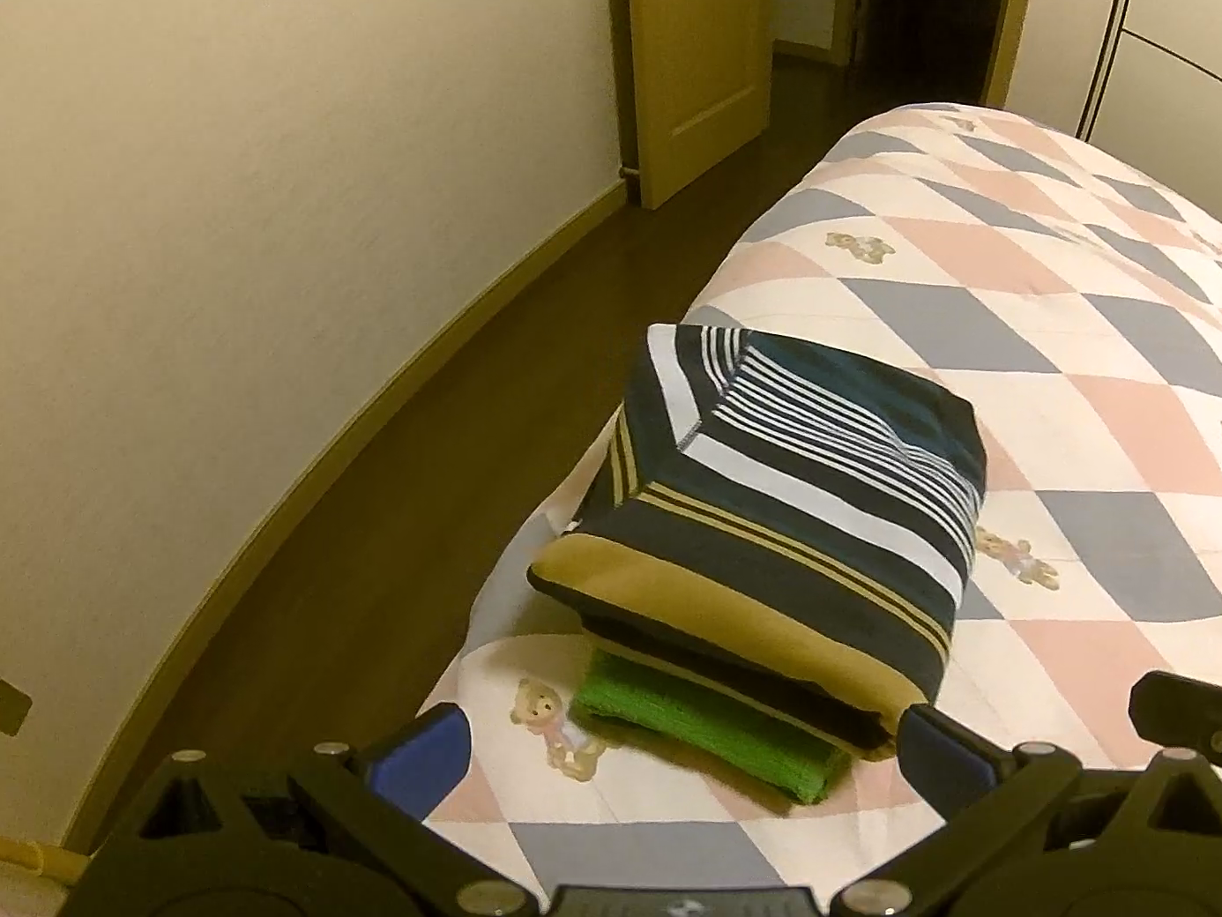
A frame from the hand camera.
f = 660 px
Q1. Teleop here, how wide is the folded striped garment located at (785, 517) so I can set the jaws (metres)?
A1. Close to 0.228 m.

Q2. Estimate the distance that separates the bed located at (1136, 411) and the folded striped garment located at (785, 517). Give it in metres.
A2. Estimated: 0.446 m.

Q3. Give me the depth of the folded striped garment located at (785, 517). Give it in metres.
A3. Its depth is about 0.359 m.

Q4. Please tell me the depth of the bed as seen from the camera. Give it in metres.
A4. Maybe 0.532 m.

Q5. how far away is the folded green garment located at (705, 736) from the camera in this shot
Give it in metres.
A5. I'd say 0.367 m.

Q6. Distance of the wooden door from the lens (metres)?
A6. About 1.492 m.

